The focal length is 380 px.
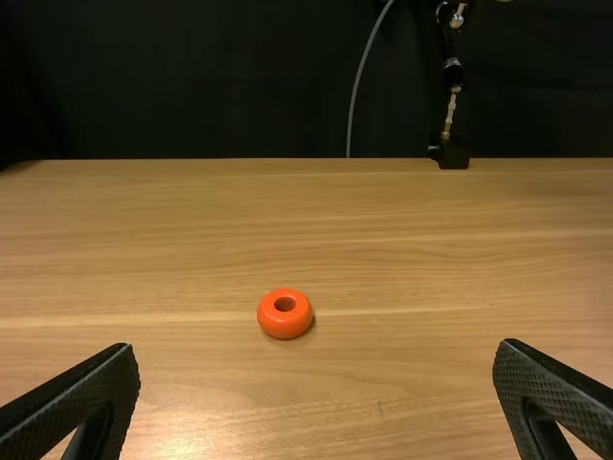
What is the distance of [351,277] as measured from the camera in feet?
1.16

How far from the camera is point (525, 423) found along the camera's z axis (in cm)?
6.9

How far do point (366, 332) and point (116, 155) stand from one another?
1.972 feet

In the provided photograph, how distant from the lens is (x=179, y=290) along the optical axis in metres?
0.33

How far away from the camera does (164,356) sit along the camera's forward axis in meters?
0.27

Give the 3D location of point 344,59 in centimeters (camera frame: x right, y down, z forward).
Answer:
(5.8, -28.2, 62.7)

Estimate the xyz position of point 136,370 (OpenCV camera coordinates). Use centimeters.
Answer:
(-3.8, 3.1, 8.1)

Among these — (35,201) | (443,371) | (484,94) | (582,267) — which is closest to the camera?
(443,371)

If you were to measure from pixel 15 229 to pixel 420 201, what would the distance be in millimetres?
481

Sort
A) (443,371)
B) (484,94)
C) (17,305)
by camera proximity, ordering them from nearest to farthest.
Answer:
(443,371) < (17,305) < (484,94)

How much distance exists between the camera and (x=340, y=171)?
57.1 cm

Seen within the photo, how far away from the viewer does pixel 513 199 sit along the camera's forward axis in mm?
503

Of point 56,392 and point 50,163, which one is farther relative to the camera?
point 50,163

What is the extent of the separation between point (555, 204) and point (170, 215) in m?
0.49

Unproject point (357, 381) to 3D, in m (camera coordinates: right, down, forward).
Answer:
(0.033, 0.106, 0.257)

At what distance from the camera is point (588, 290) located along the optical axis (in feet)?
1.13

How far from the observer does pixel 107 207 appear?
460 millimetres

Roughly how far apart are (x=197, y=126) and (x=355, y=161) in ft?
0.95

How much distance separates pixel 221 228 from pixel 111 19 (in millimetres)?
417

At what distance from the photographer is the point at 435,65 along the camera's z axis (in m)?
0.64

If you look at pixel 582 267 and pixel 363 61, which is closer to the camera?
pixel 582 267

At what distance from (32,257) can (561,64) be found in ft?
2.80

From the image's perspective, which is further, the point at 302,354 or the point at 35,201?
the point at 35,201
